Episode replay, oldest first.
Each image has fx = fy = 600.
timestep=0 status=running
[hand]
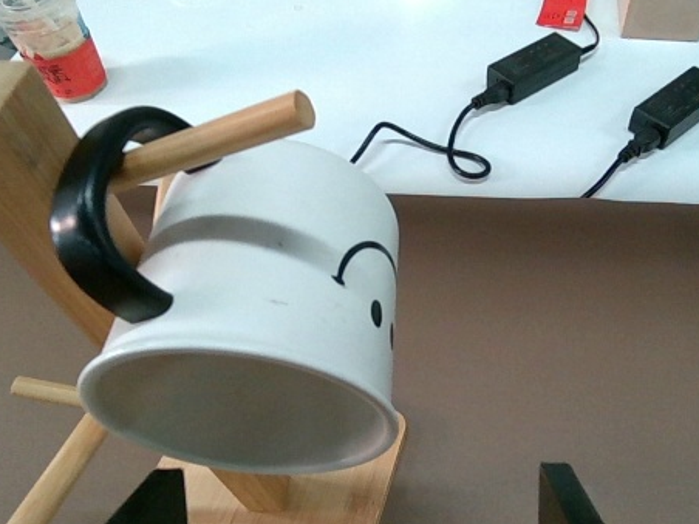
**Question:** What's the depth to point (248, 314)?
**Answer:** It's roughly 158 mm from the lens.

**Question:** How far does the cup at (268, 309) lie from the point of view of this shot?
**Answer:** 160 mm from the camera.

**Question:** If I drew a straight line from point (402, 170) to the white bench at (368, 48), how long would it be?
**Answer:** My estimate is 222 mm.

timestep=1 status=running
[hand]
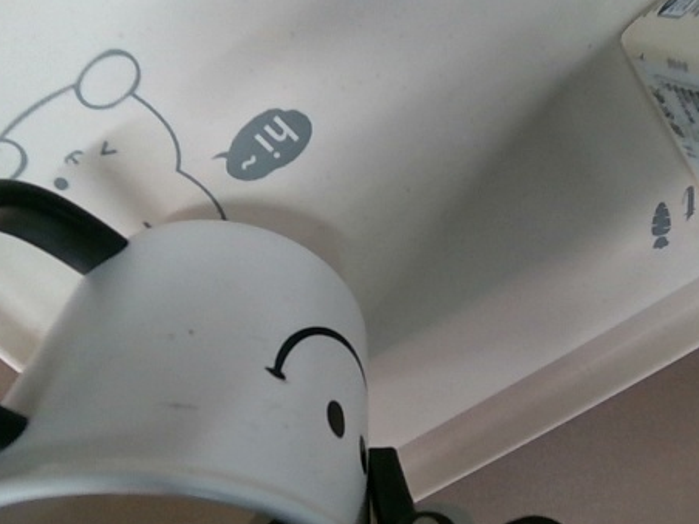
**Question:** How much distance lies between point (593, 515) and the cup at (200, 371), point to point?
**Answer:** The distance is about 220 mm.

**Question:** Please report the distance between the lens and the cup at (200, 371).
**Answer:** Somewhere near 117 mm.

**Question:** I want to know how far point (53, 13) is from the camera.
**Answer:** The camera is 160 mm from point (53, 13).

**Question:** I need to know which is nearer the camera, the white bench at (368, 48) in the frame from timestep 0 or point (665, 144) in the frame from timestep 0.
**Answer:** Should be point (665, 144) in the frame from timestep 0.

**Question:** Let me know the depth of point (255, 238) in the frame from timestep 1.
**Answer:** Point (255, 238) in the frame from timestep 1 sits about 159 mm away.

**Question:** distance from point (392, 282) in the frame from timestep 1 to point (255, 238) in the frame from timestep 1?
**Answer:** 58 mm

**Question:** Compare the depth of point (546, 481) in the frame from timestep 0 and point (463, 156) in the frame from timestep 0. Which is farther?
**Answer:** Looks like point (463, 156) in the frame from timestep 0.

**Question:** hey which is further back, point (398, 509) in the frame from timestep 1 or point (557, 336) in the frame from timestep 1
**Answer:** I think point (557, 336) in the frame from timestep 1.

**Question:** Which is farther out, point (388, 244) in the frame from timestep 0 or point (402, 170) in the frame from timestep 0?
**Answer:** My answer is point (402, 170) in the frame from timestep 0.

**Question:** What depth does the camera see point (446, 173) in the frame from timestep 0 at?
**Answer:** Somewhere near 595 mm.

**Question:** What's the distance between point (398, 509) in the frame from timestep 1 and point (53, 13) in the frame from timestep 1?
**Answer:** Just about 149 mm.

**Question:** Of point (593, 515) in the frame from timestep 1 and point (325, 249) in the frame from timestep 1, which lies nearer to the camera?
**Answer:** It's point (325, 249) in the frame from timestep 1.

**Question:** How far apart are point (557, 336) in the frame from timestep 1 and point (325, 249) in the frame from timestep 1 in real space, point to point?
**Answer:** I get 91 mm.

